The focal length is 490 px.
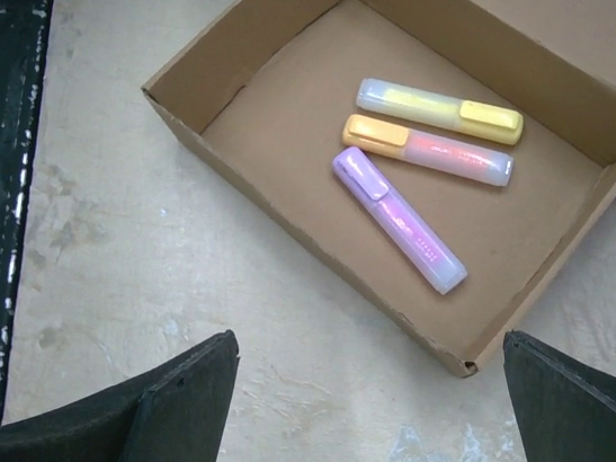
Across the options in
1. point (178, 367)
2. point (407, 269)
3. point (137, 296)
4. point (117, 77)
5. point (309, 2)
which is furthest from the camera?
point (117, 77)

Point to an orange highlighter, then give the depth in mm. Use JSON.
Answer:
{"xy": [427, 149], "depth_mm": 325}

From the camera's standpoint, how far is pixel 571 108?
305 millimetres

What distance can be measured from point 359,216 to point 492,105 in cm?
13.0

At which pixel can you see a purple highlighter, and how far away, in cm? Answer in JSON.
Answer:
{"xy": [398, 219], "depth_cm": 31.0}

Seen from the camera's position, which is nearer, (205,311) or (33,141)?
(205,311)

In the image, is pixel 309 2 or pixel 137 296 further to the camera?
pixel 309 2

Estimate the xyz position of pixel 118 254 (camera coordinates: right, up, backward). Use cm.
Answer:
(-12.7, -1.6, -35.2)

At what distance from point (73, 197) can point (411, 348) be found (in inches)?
10.18

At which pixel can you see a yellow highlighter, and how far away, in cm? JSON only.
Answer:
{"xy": [440, 110], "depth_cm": 33.2}

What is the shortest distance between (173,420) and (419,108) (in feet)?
0.933

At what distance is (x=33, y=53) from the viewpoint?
416 mm

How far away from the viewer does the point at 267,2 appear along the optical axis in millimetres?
344

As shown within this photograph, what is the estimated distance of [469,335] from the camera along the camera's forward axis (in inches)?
11.62

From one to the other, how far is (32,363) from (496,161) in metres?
0.328

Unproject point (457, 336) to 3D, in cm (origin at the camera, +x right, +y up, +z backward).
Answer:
(9.4, -6.6, -29.6)

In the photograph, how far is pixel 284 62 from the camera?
38.2 centimetres

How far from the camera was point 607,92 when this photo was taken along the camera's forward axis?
277 mm

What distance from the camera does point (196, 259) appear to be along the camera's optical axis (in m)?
0.342

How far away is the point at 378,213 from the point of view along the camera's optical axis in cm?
31.7
